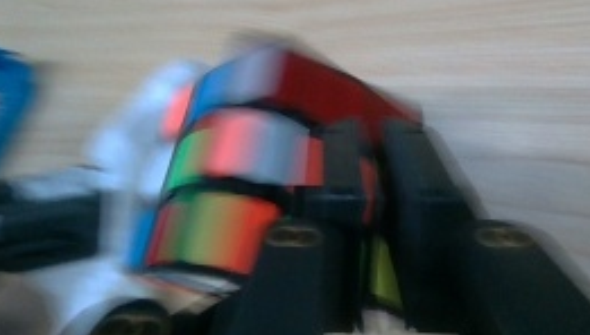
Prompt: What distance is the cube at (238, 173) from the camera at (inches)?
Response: That's 4 inches.

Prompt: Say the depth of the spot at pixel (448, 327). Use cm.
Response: About 7 centimeters.

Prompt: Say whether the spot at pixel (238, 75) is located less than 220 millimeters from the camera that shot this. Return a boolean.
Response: true

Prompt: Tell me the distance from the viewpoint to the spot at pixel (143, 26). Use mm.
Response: Roughly 289 millimeters.

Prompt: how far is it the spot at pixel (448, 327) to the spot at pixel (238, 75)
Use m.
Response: Around 0.06 meters.

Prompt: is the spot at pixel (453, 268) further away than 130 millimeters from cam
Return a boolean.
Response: false

